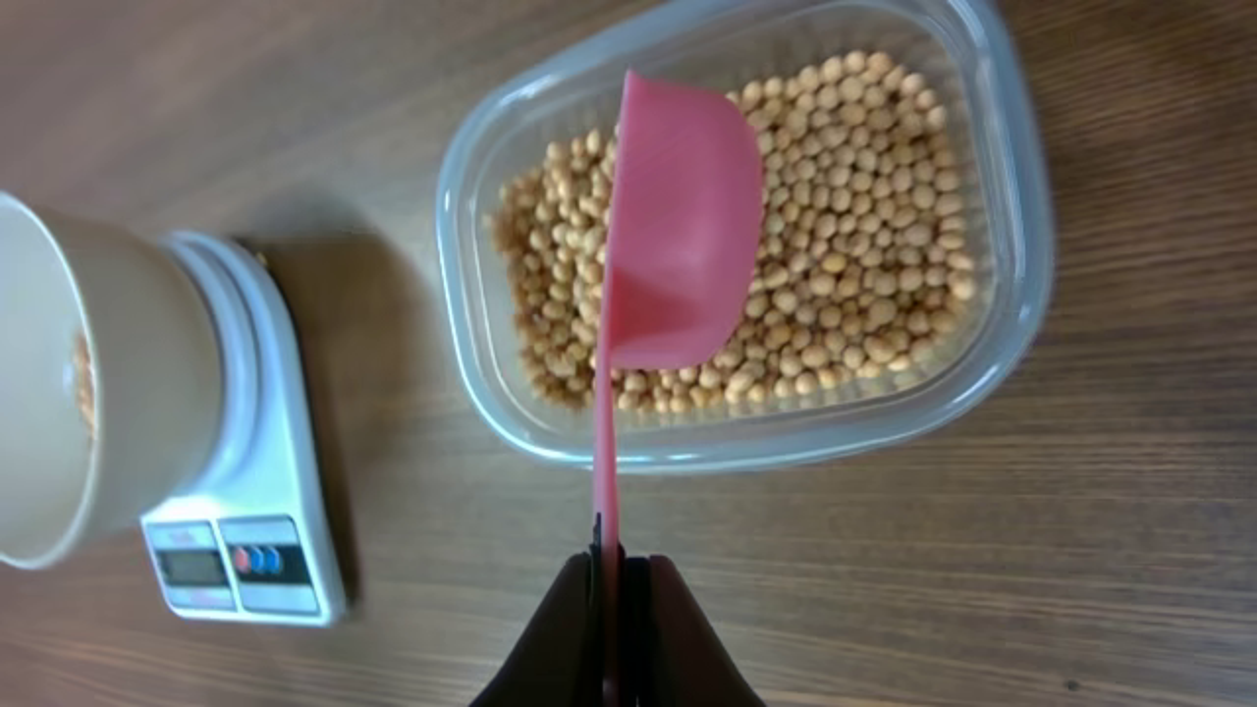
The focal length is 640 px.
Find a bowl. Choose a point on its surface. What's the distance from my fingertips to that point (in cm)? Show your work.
Where the fingertips would meet: pixel (620, 586), depth: about 9.5 cm
Bowl: pixel (110, 366), depth: about 24.9 cm
Forward = object depth - fingertip depth = 24.9 - 9.5 = 15.4 cm
Right of the fingertips: about -20.1 cm
Down from the fingertips: about -2.9 cm
Distance = sqrt(forward^2 + right^2 + down^2) = sqrt(15.4^2 + (-20.1)^2 + (-2.9)^2) = 25.5 cm
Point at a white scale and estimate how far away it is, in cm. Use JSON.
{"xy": [238, 539], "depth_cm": 34.5}
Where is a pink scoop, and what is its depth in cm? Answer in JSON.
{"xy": [688, 195], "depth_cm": 12.8}
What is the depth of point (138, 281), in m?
0.273
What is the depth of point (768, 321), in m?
0.190
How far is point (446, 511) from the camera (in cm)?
30.2
